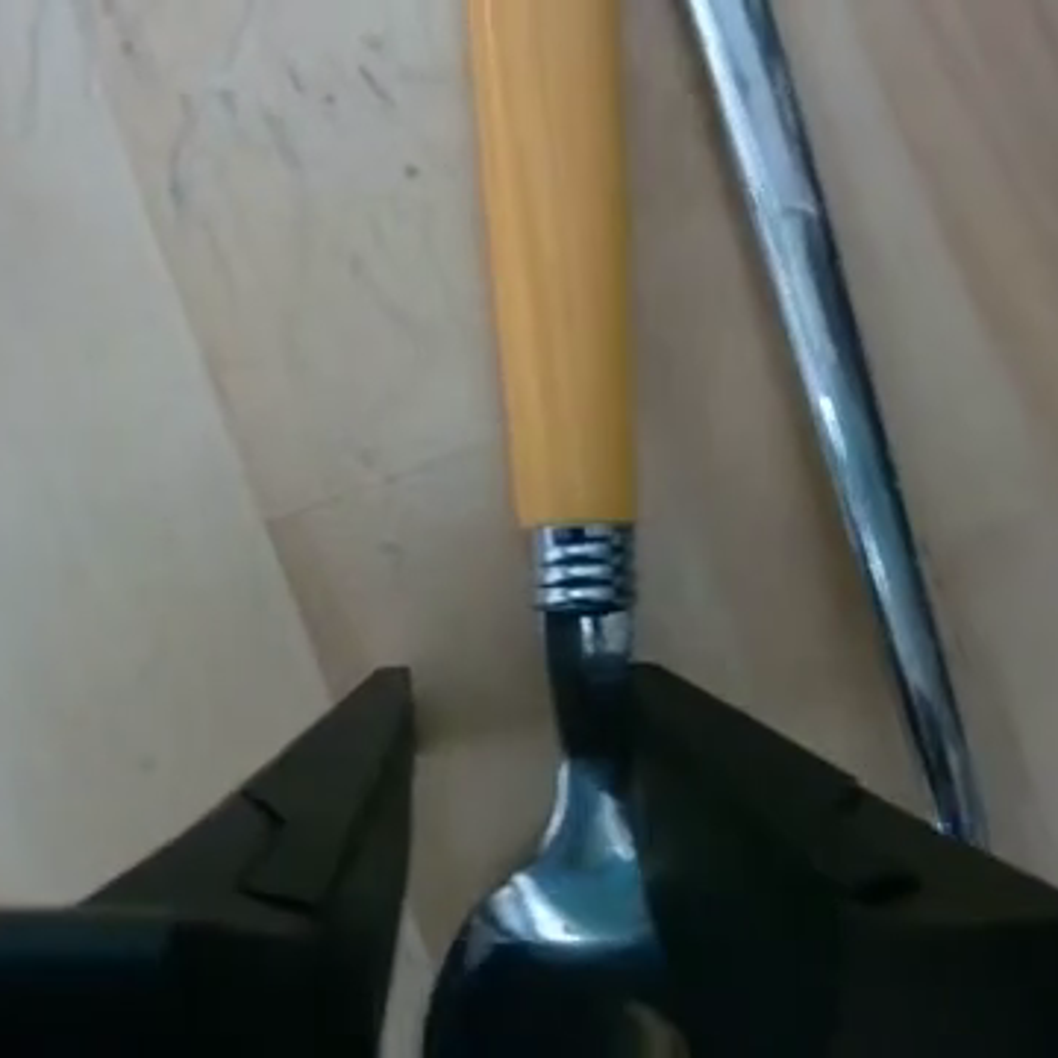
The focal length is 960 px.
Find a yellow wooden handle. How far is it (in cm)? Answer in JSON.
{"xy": [559, 101], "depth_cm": 9.7}
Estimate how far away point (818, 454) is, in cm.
11.1
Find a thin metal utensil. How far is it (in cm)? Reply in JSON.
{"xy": [745, 63], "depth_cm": 11.2}
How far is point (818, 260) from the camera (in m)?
0.110
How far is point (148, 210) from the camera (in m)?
0.109
